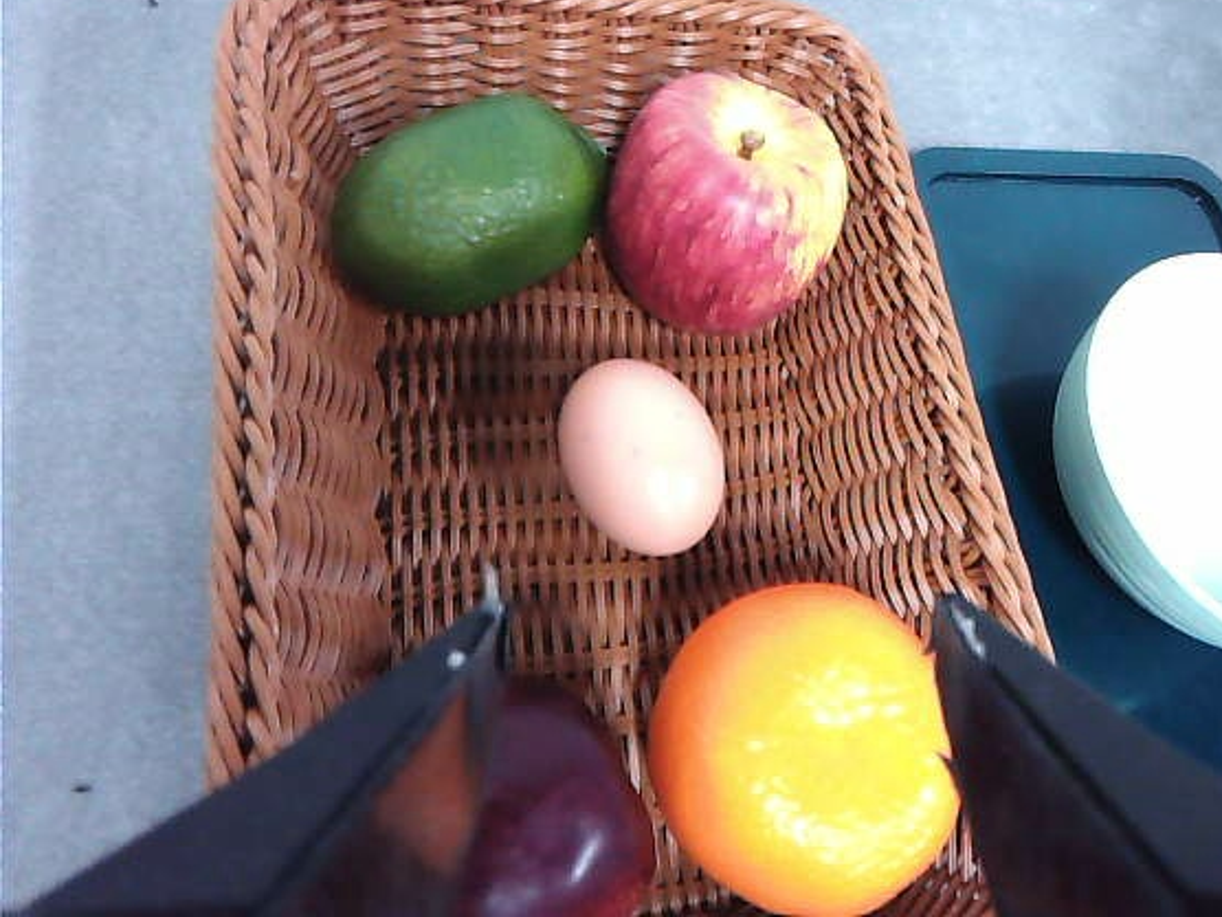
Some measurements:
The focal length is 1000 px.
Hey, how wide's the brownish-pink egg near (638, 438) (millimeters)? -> 43 millimeters
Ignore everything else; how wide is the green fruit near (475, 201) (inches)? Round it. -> 2 inches
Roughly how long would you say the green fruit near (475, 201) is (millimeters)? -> 80 millimeters
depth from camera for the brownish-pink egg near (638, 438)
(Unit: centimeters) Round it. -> 27 centimeters
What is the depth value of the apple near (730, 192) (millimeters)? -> 273 millimeters
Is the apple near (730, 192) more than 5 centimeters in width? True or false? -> True
